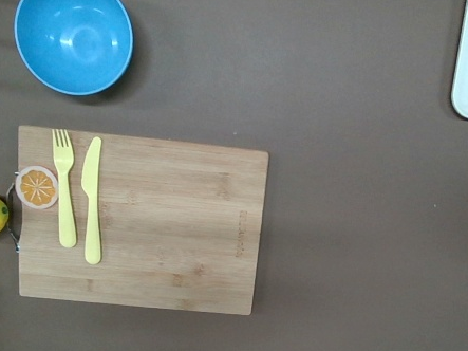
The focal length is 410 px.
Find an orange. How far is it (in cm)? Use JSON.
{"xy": [36, 181], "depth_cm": 53.9}
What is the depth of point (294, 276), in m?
0.603
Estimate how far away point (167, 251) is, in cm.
57.2
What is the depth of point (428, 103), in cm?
56.6
